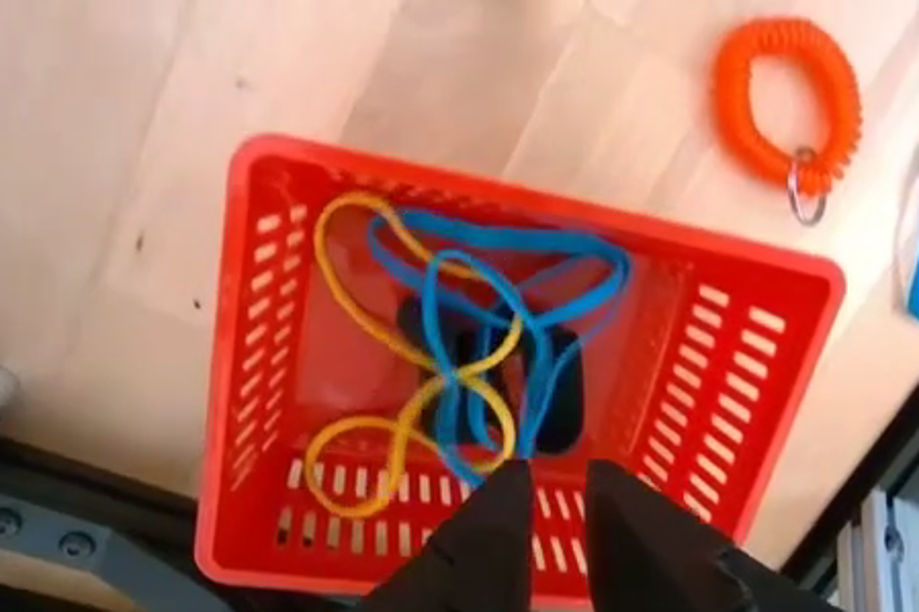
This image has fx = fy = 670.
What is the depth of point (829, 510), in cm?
27.9
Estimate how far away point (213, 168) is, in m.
0.19
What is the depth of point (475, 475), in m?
0.21
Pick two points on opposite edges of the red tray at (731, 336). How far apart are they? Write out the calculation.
Physical size ≈ 15.1 cm
Opposite edges: (214, 351), (770, 462)
Size in the image = sqrt((770 - 214)^2 + (462 - 351)^2) = 567 px
